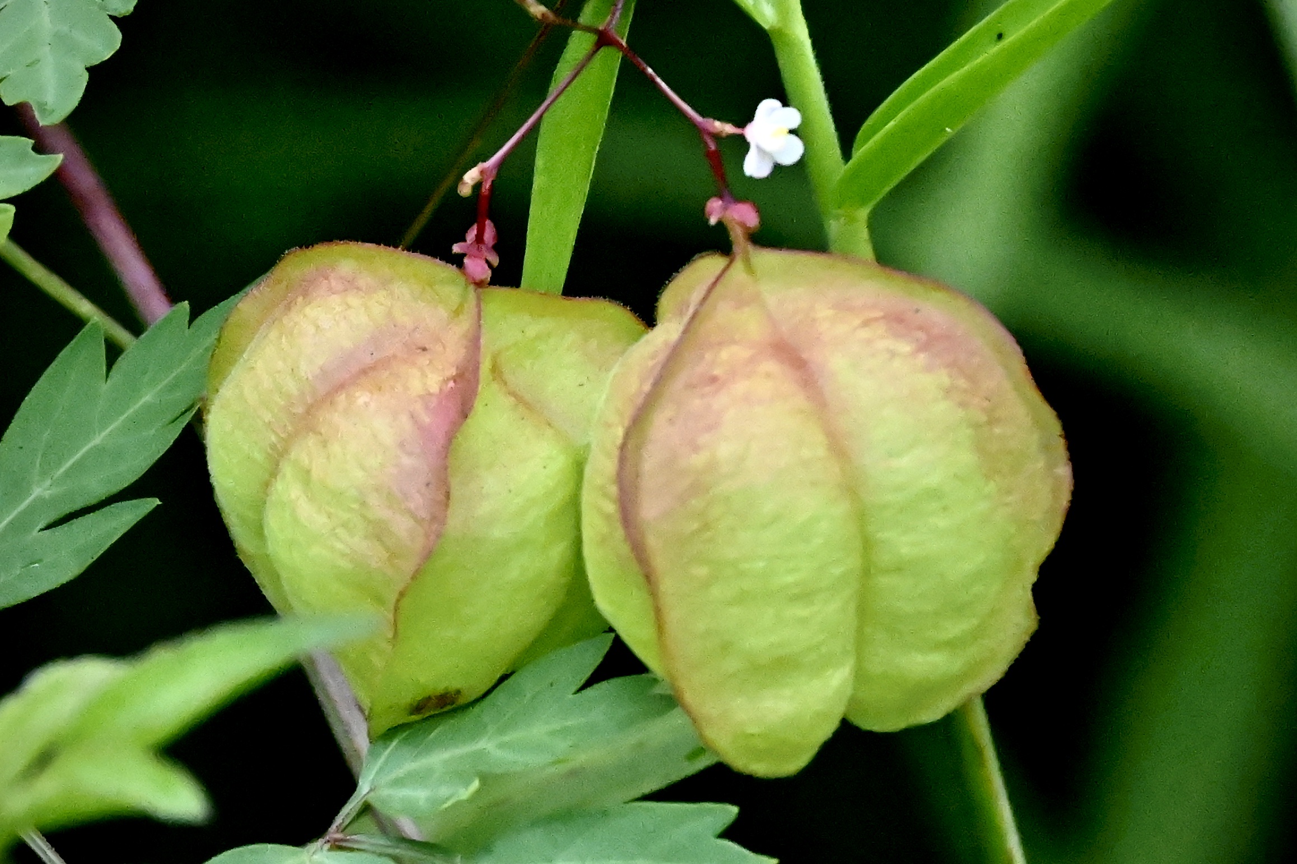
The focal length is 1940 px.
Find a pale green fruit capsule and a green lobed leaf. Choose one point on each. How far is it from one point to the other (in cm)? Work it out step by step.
Pale green fruit capsule: pixel (820, 501), depth: about 10.2 cm
Green lobed leaf: pixel (532, 750), depth: about 11.1 cm
Gap across the image: about 2.1 cm
Depth gap = 11.1 - 10.2 = 0.9 cm
Total distance = sqrt(gap across the image^2 + depth gap^2) = sqrt(2.1^2 + 0.9^2) = 2.3 cm
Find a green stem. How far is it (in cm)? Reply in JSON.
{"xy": [987, 785], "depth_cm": 12.3}
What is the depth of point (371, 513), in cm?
10.8
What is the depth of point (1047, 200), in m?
0.174
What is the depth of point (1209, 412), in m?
0.168
